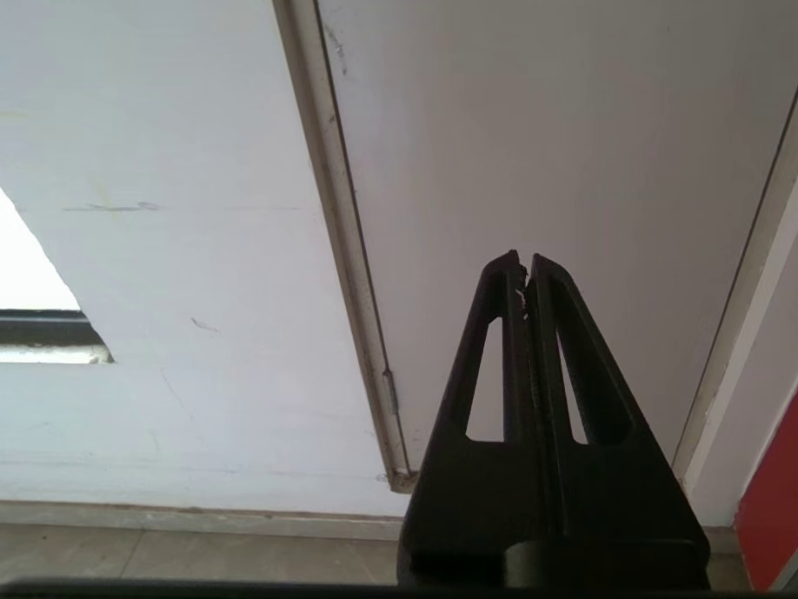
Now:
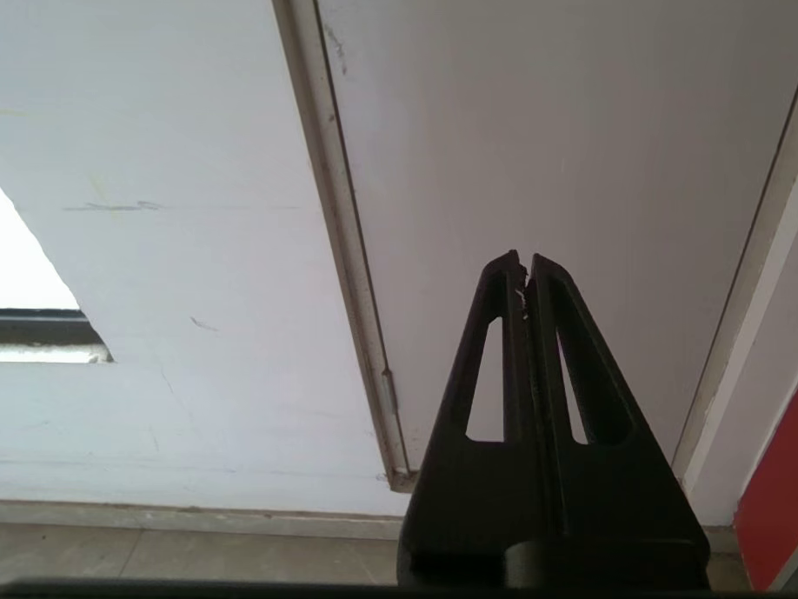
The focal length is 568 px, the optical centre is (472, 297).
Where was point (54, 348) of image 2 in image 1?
[55, 348]
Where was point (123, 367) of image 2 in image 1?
[123, 367]
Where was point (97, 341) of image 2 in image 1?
[98, 341]
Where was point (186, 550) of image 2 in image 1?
[186, 551]
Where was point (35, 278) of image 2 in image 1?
[35, 279]
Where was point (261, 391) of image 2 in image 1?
[261, 392]
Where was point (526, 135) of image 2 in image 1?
[526, 136]
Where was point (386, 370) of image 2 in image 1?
[386, 371]
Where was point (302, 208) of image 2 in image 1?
[302, 209]
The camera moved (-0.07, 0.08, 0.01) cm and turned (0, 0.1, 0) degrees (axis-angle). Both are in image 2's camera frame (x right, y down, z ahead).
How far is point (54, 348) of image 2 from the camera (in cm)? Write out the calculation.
Match in image 1: (55, 348)
Lens distortion: small
Without the rotation = (55, 348) rotated by (0, -0.1, 0) degrees = (53, 348)
Disparity in x = 53 - 54 = -1 px, too small to triangulate
Depth by eye: about 89.9 cm
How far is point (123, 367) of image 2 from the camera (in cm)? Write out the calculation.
Match in image 1: (123, 367)
Lens distortion: small
Without the rotation = (123, 367) rotated by (0, -0.1, 0) degrees = (122, 367)
Disparity in x = 122 - 123 = -1 px, too small to triangulate
Depth by eye: about 88.7 cm
